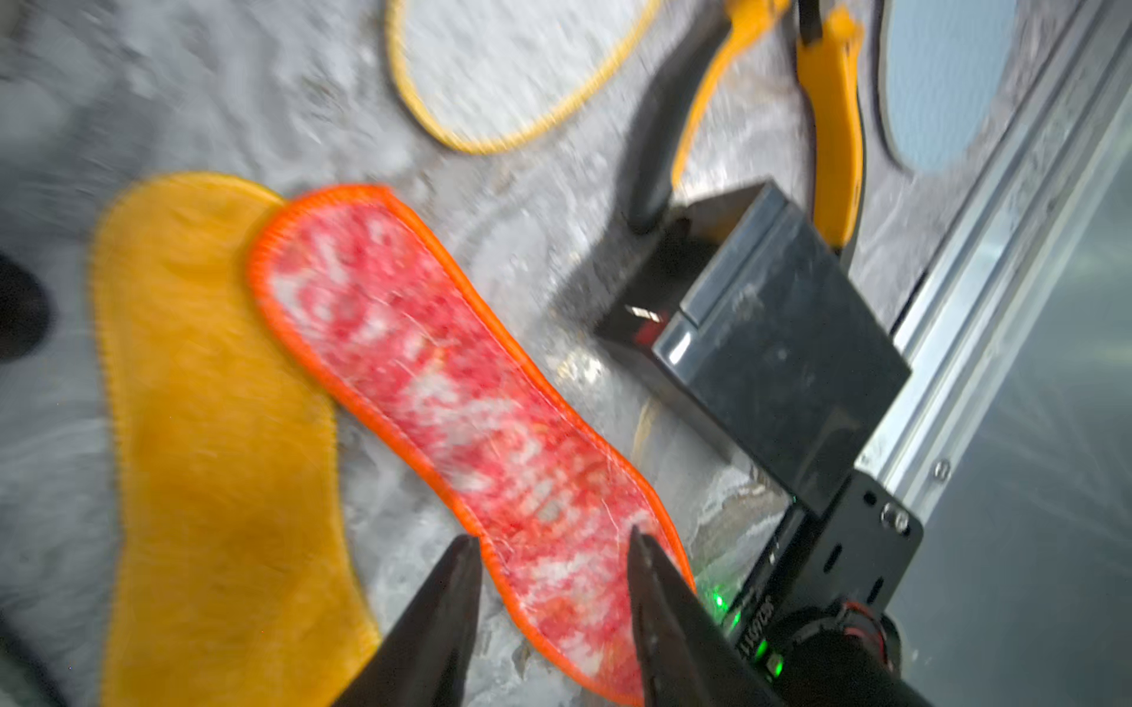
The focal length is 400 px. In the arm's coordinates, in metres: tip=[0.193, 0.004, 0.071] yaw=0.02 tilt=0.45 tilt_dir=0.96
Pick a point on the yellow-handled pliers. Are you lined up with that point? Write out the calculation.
Yellow-handled pliers: pixel (670, 148)
Going straight down, the gripper lands at: (514, 454)
Error right in the image ≈ 0.058 m
Error up in the image ≈ 0.108 m
Image right, in the arm's axes = (cos(yaw), sin(yaw)) = (cos(0.02), sin(0.02)) = (1.000, 0.020)
Image up, in the arm's axes = (-sin(yaw), cos(yaw)) = (-0.020, 1.000)
Move = error right × image right + error up × image up = 0.058 × (1.000, 0.020) + 0.108 × (-0.020, 1.000) = (0.056, 0.109) m
Goal = tip + move = (0.193, 0.004) + (0.056, 0.109) = (0.249, 0.113) m
Distance to move = √(0.056² + 0.109²) = 0.123 m
Lined up (within 0.02 m)? 0.123 ≥ 0.02, so no
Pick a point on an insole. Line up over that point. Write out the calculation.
Insole: pixel (367, 298)
Going straight down, the gripper lands at: (514, 454)
Error right in the image ≈ -0.049 m
Error up in the image ≈ 0.058 m
Image right, in the arm's axes = (cos(yaw), sin(yaw)) = (cos(0.02), sin(0.02)) = (1.000, 0.020)
Image up, in the arm's axes = (-sin(yaw), cos(yaw)) = (-0.020, 1.000)
Move = error right × image right + error up × image up = -0.049 × (1.000, 0.020) + 0.058 × (-0.020, 1.000) = (-0.050, 0.057) m
Goal = tip + move = (0.193, 0.004) + (-0.050, 0.057) = (0.143, 0.061) m
Distance to move = √((-0.050)² + 0.057²) = 0.076 m
Already lined up (within 0.02 m)? 0.076 ≥ 0.02, so no
